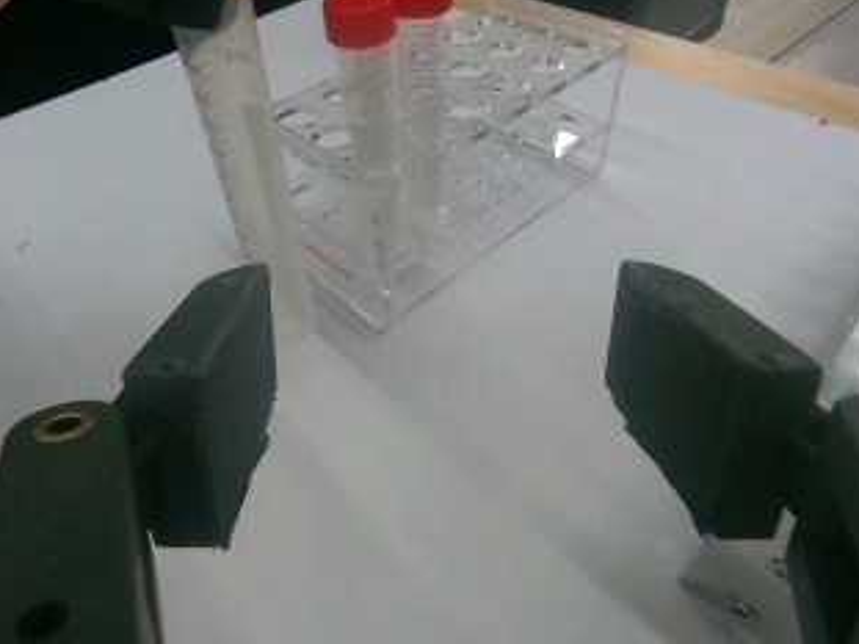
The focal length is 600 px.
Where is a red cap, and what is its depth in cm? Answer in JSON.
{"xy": [365, 15], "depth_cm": 16.6}
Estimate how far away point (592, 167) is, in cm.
31.5
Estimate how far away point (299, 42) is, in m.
0.459
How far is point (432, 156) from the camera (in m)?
0.218
